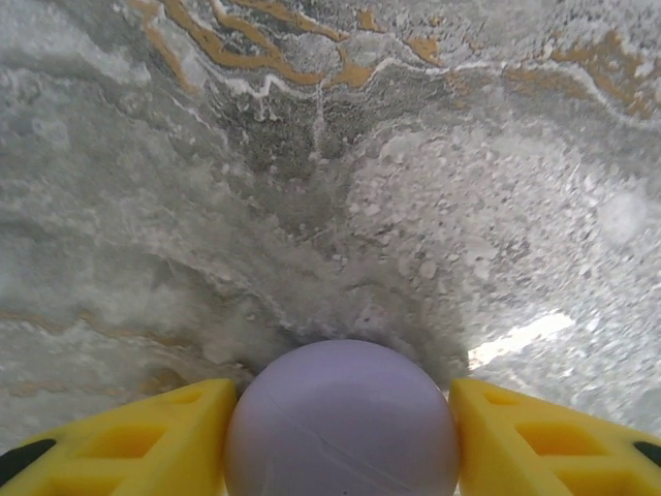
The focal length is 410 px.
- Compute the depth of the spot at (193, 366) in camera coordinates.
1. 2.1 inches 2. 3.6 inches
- 2
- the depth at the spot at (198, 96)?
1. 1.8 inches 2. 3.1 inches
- 2
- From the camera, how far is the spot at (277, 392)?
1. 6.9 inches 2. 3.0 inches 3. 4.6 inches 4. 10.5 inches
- 2
